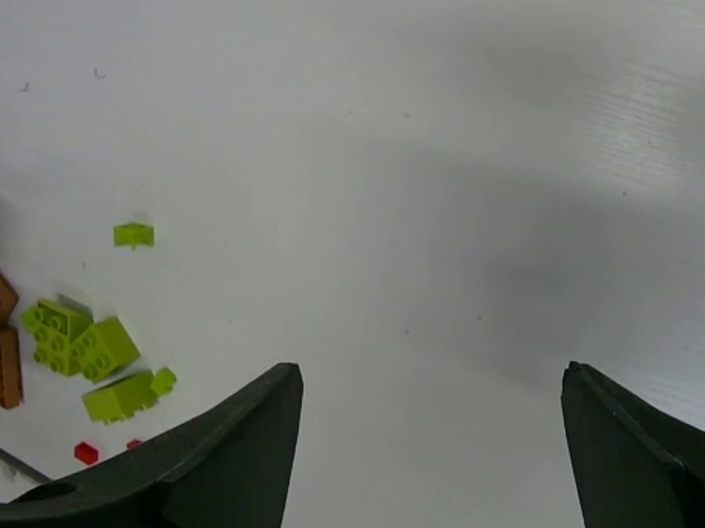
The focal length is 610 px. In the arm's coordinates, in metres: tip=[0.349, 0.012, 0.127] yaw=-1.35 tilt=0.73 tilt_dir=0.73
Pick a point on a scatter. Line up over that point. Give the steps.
Scatter: pixel (86, 345)
Going straight down, the gripper lands at: (557, 271)
Offset right in the picture ≈ -0.299 m
Offset up in the picture ≈ -0.068 m
Picture right, in the arm's axes = (cos(yaw), sin(yaw)) = (cos(-1.35), sin(-1.35)) = (0.219, -0.976)
Picture up, in the arm's axes = (-sin(yaw), cos(yaw)) = (0.976, 0.219)
Move = offset right · picture right + offset up · picture up = -0.299 · (0.219, -0.976) + (-0.068) · (0.976, 0.219) = (-0.132, 0.277) m
New position = tip + move = (0.349, 0.012) + (-0.132, 0.277) = (0.217, 0.289) m
Distance to move = √((-0.132)² + 0.277²) = 0.307 m
Lined up already (within 0.02 m)? 0.307 ≥ 0.02, so no
